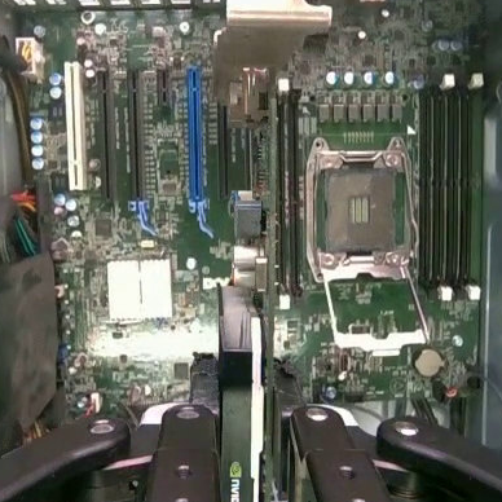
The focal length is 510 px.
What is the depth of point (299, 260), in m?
0.36
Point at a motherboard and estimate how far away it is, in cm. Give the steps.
Location: (356, 158)
Endpoints: (52, 204), (480, 182)
Span in pixels = sqrt((480 - 52)^2 + (204 - 182)^2) = 429 px
Physical span: about 30.5 cm
Depth = focal length * physical span / span in pixels = 510 * 30.5 / 429 = 36.3 cm
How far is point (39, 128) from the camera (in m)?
0.35
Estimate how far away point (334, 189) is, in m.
0.36
